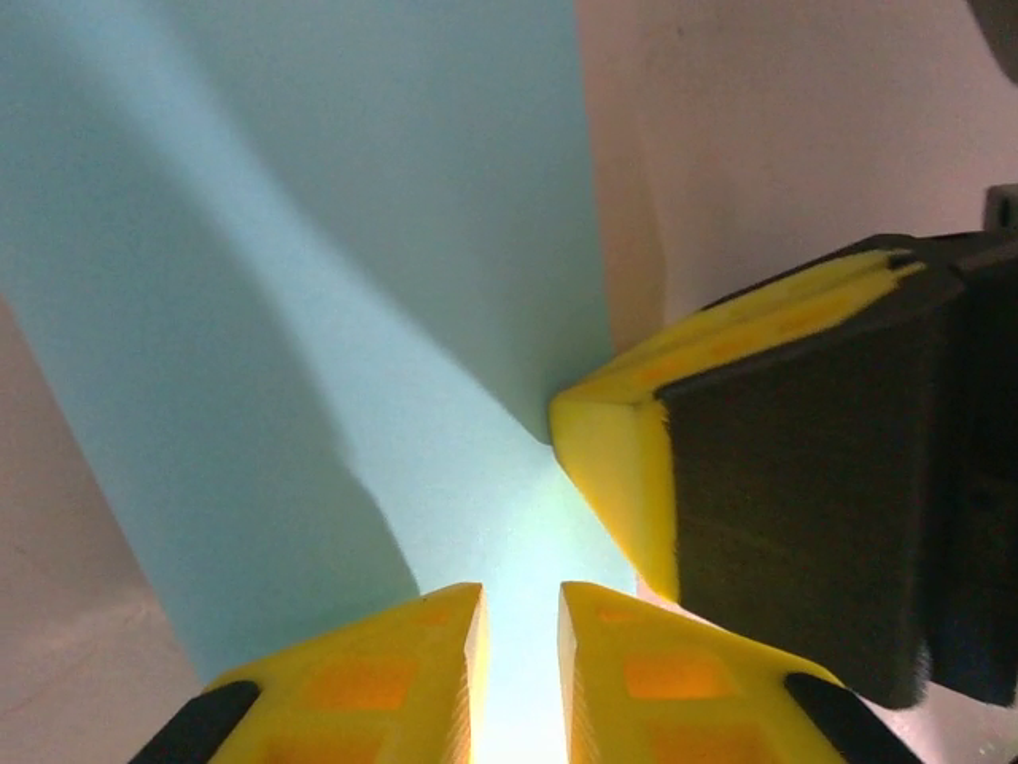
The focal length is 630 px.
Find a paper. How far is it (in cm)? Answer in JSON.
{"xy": [318, 239], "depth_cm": 9.5}
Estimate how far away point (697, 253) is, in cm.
13.2
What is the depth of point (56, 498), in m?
0.087
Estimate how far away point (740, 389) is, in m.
0.082
